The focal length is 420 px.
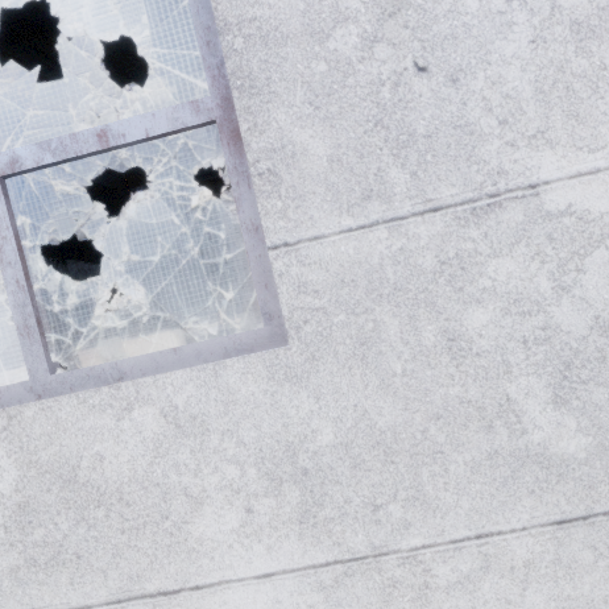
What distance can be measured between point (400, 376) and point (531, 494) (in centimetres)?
74

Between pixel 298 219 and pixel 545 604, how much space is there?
191 centimetres

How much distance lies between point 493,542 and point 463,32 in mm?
2063

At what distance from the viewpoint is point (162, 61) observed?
5.30 metres

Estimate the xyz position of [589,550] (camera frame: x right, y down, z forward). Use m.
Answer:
(1.19, 1.02, 1.62)

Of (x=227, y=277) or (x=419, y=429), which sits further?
(x=227, y=277)

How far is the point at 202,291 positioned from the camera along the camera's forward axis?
60.7ft

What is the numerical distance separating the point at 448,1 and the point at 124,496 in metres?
2.43

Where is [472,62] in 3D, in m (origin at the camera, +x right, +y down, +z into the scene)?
(0.66, -0.94, 1.71)

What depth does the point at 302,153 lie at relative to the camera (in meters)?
1.77

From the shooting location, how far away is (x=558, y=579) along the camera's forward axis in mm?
1630

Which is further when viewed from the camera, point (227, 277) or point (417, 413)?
point (227, 277)

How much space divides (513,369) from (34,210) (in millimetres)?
11221

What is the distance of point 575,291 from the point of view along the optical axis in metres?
1.65

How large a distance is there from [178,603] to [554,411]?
1.82 m

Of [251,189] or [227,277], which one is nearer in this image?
[251,189]

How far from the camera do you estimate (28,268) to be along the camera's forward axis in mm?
1990

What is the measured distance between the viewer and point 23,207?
383 inches

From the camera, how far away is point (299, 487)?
5.74 feet

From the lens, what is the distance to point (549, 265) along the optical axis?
5.46ft

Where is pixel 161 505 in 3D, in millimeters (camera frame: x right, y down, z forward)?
(-624, 887, 1808)
